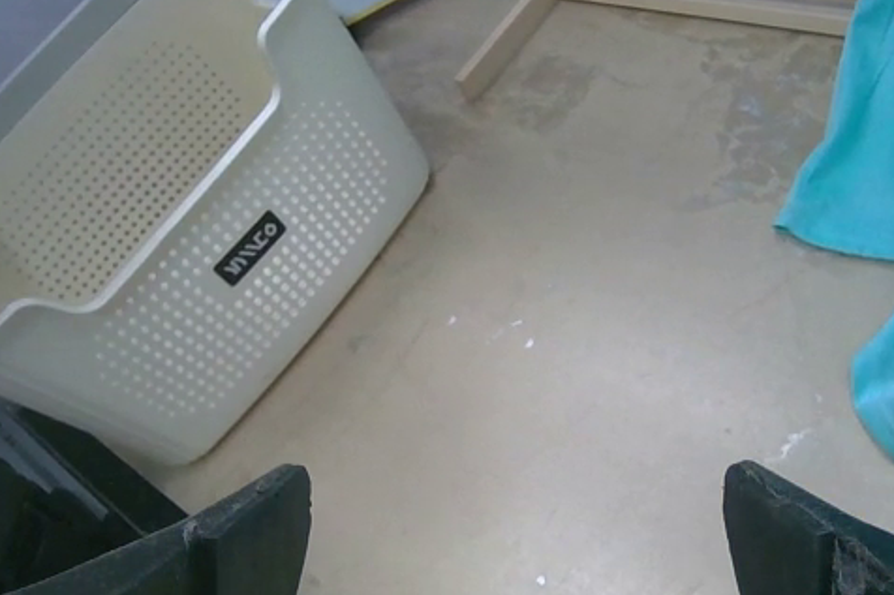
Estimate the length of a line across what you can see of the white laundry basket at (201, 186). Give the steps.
Actual size ≈ 32.5 cm
Opposite edges: (12, 398), (343, 29)
Size in the image = √((343 - 12)² + (398 - 29)²) = 496 px
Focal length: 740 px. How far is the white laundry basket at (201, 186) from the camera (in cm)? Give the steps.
Distance = focal length × actual size / size in the image = 740 × 32.5 / 496 = 48.5 cm
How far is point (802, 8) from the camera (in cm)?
53.1
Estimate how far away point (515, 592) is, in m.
0.436
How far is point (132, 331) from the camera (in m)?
0.479
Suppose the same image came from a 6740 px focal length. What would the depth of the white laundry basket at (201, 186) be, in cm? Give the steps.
Distance = focal length × actual size / size in the image = 6740 × 32.5 / 496 = 441.6 cm
